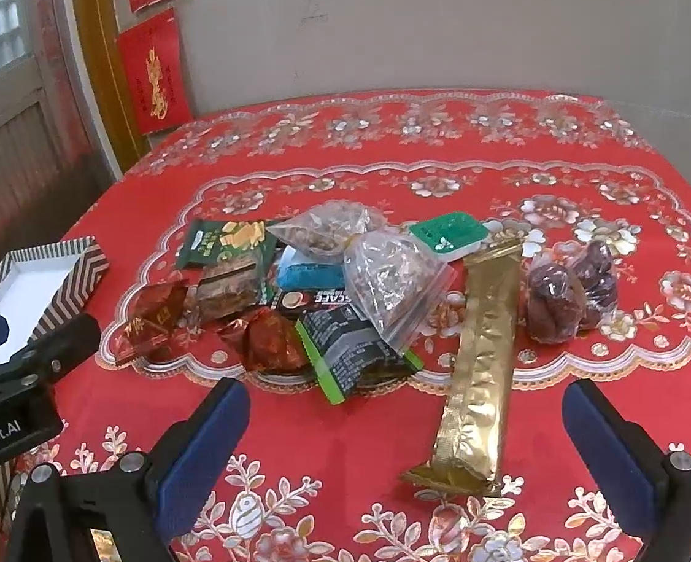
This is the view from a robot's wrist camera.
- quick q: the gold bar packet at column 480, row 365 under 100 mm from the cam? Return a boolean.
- false
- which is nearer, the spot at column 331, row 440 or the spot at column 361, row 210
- the spot at column 331, row 440
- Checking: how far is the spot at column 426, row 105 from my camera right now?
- 544 mm
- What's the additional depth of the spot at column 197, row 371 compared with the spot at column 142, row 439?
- 34 mm
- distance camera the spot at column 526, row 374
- 200 mm
